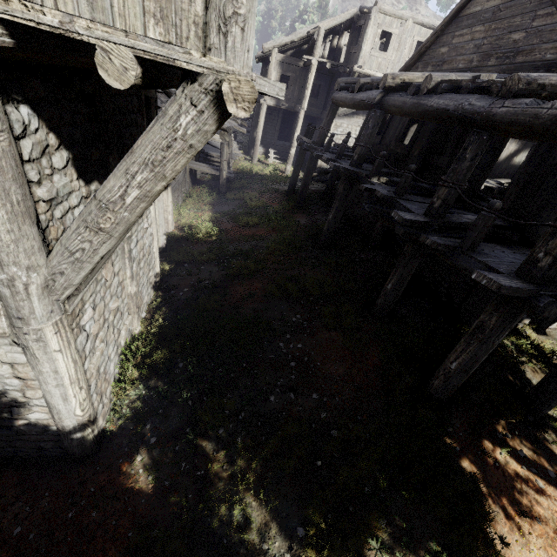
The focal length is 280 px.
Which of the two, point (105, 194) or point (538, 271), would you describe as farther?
point (538, 271)

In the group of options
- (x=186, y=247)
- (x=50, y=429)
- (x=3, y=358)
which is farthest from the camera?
(x=186, y=247)

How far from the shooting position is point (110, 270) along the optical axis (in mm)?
5148

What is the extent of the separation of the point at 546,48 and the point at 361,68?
12.6 m

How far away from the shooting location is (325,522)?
13.1 feet

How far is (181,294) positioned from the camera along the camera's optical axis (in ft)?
28.1

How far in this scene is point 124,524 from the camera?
4.21m

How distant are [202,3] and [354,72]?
62.5 ft

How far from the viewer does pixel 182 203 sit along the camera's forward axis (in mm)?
15641

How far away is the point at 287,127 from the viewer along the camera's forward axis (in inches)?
1053

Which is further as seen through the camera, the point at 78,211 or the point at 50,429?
the point at 50,429

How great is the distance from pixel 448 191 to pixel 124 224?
596cm

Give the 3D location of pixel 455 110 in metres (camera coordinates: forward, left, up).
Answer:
(5.80, -3.69, 3.51)

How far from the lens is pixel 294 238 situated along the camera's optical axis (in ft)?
35.8

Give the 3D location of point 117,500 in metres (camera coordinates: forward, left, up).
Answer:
(4.41, 2.54, -3.52)

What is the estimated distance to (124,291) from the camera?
604cm

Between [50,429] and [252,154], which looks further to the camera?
[252,154]

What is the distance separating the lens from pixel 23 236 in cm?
286

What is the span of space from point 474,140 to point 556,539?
6823 millimetres

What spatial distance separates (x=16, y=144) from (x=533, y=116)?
22.2 feet

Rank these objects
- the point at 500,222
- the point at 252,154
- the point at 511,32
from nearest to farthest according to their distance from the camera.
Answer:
the point at 500,222 → the point at 511,32 → the point at 252,154

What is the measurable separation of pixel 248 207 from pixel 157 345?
1009 cm

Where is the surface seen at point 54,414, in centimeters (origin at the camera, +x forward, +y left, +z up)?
(421, 339, -206)
